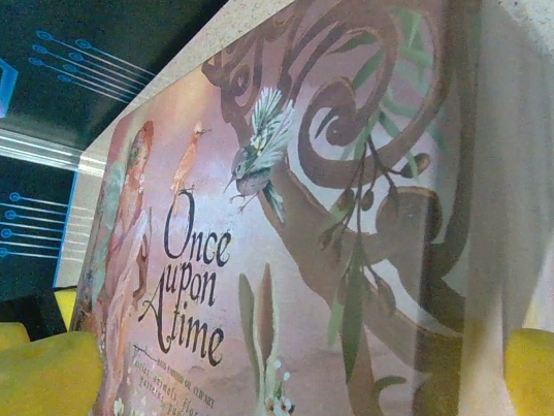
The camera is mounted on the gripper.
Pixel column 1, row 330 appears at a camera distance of 194 mm.
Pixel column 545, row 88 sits 109 mm from the camera.
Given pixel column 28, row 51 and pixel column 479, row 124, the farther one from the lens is pixel column 28, row 51.
